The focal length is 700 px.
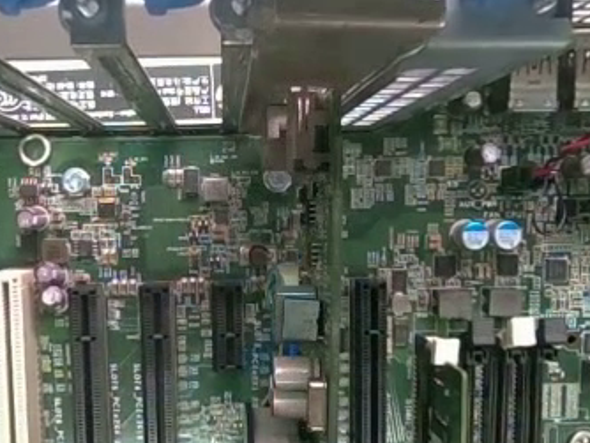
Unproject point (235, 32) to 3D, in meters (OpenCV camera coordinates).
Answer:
(-0.008, -0.026, 0.099)

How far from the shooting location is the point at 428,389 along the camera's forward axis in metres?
0.201

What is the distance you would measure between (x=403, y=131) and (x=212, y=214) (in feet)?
0.198

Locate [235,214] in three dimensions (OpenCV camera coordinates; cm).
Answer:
(-1.7, -0.2, 20.3)

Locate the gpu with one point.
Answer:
[288,369]

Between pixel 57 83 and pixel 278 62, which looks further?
pixel 57 83

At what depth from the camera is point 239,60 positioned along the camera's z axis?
116 mm

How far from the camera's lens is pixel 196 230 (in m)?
0.201

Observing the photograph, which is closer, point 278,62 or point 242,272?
point 278,62

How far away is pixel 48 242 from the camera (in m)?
0.196

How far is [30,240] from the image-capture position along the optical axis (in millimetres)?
196

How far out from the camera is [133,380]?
0.199 metres

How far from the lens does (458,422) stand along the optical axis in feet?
0.593

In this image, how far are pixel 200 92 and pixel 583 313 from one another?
13.1 cm

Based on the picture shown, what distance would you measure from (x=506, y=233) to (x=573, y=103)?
0.039m

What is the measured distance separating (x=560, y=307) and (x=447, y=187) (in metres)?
0.050

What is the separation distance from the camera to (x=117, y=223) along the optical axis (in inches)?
7.83
